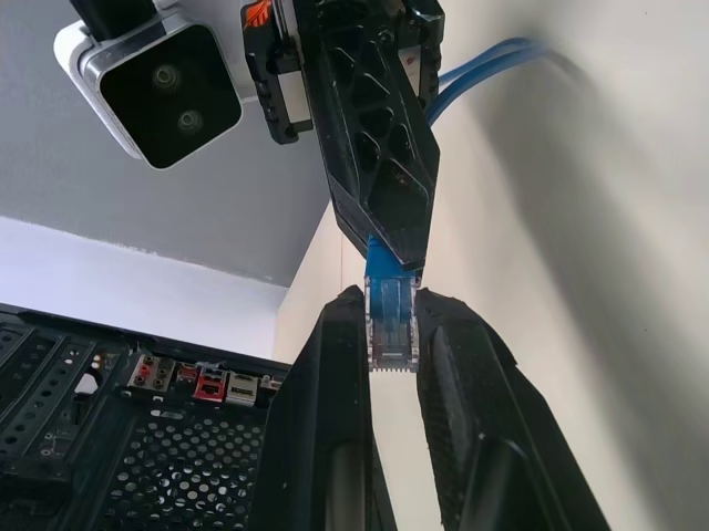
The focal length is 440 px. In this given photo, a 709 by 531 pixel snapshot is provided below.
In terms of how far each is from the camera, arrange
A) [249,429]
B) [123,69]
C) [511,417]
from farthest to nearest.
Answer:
[249,429] > [123,69] > [511,417]

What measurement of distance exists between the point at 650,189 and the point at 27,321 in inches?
14.58

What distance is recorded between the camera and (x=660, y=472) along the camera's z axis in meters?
0.12

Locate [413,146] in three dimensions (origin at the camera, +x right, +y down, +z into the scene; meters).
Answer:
(0.014, -0.028, 0.102)

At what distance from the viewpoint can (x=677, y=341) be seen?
0.420 feet

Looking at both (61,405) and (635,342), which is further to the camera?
(61,405)

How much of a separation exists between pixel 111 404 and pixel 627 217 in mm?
293

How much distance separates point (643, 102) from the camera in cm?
15.9

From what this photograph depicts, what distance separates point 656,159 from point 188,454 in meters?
0.28

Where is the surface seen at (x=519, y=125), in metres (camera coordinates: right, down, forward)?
(0.085, -0.074, 0.225)

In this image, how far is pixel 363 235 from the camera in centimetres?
10.6

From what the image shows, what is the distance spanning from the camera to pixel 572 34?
20.2 cm

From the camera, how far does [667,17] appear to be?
15.8 centimetres

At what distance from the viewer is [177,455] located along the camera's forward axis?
0.26 metres

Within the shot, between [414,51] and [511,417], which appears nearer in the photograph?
[511,417]

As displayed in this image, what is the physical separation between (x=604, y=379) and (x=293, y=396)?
0.414 ft

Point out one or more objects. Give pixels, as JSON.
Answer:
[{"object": "clear-blue plug", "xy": [388, 322]}]

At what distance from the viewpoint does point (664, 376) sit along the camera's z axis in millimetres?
129
